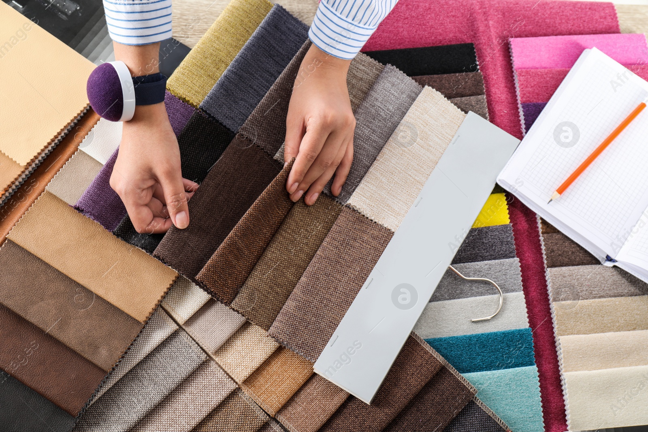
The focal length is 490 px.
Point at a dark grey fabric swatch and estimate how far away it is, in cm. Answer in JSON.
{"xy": [256, 68], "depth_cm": 59.9}
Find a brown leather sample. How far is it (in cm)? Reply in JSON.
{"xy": [93, 256], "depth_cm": 57.3}
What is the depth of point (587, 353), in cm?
60.4
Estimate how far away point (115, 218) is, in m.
0.57
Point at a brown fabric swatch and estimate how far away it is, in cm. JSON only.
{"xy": [330, 284], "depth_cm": 55.3}
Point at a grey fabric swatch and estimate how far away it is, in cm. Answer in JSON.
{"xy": [377, 123], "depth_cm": 60.0}
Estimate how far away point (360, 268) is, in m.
0.56
